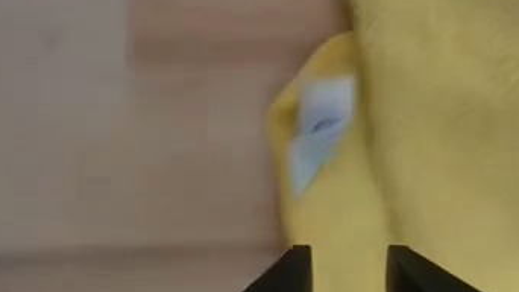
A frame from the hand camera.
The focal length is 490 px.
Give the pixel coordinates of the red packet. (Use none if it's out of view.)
none
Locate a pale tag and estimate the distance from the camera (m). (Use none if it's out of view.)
column 317, row 133, 0.182 metres
